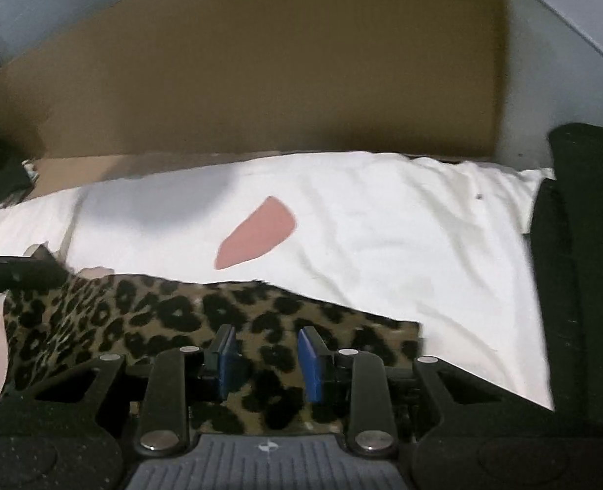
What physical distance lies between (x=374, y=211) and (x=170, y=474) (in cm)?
25.2

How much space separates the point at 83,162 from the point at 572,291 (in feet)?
2.08

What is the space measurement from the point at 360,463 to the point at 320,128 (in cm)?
32.5

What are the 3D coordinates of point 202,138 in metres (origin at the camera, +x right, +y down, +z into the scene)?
(-0.115, -0.126, 0.409)

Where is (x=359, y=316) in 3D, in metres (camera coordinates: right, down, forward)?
(0.034, 0.041, 0.208)

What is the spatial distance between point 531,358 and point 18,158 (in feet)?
2.86

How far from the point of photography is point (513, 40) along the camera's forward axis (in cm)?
21.9

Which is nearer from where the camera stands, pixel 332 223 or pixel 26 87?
pixel 332 223

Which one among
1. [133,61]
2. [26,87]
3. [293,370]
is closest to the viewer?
[293,370]

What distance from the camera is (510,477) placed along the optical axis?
4.3 cm

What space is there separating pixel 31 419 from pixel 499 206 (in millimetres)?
291

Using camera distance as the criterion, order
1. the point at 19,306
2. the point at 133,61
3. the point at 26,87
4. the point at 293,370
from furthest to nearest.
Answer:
the point at 26,87 > the point at 133,61 > the point at 19,306 > the point at 293,370

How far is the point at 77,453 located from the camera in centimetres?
4.5

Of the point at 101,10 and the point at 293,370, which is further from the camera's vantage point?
the point at 101,10

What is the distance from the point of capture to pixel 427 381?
0.08 metres

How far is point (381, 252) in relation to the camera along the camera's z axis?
0.26m

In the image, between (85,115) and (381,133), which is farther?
(85,115)

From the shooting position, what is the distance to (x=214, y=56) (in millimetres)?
312

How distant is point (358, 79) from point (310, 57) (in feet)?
0.14

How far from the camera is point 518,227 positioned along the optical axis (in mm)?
235

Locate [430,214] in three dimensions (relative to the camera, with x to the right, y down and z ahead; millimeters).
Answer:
(96, -23, 261)

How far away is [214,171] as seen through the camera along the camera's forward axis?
366 mm

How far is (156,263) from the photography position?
299 mm
